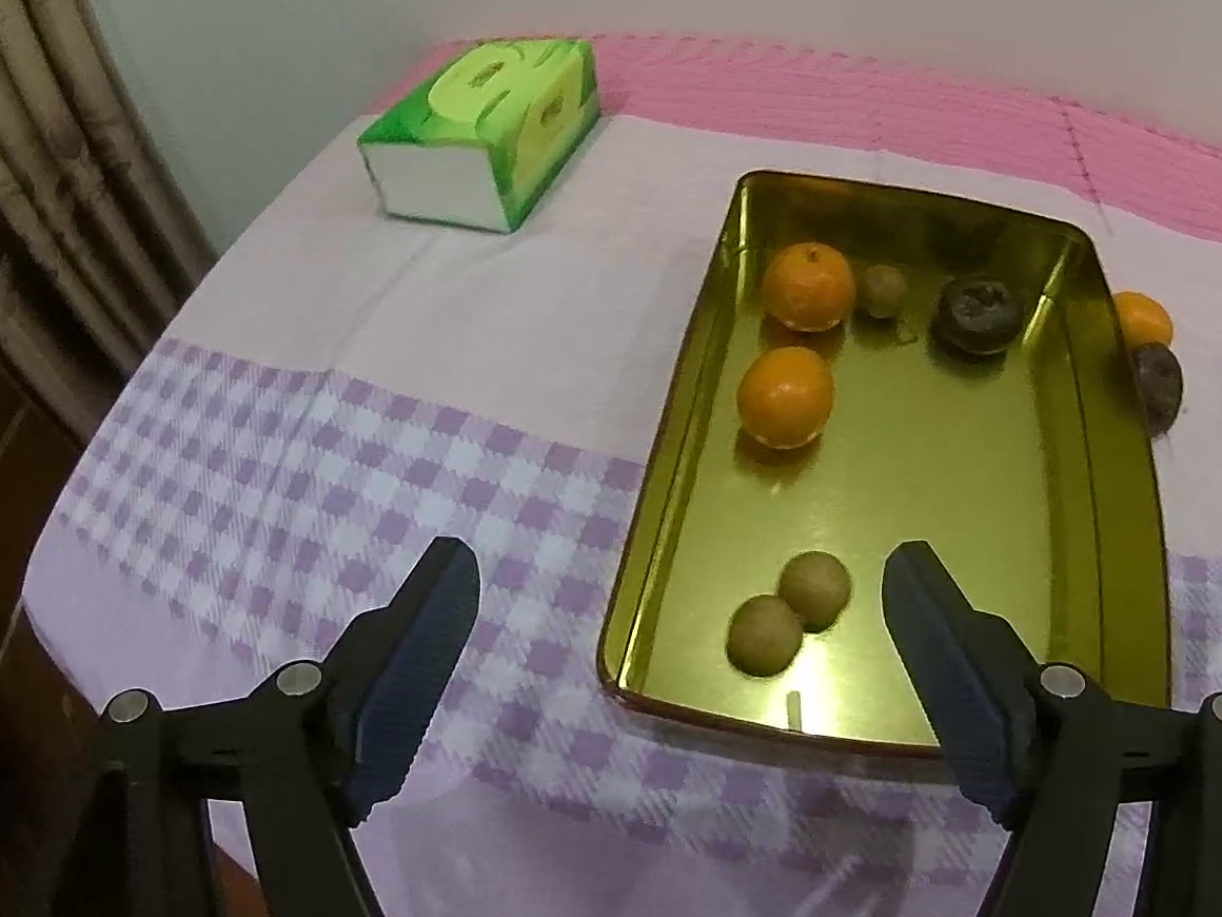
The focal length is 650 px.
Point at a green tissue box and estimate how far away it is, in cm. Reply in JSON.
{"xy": [473, 147], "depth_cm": 32.8}
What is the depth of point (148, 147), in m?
0.794
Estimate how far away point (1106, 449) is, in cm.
23.2
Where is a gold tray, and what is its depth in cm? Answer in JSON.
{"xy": [1018, 461], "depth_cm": 25.5}
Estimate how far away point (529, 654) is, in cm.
21.6
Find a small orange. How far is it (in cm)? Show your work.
Pixel: (783, 394)
Endpoints: (785, 346), (785, 449)
Span in the image = 449 - 346 = 103 px
True span ~ 4.1 cm
Distance from the camera = focal length * true span / span in the image = 650 * 4.1 / 103 = 25.9 cm
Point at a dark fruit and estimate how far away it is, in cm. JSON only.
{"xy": [1158, 370], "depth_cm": 24.4}
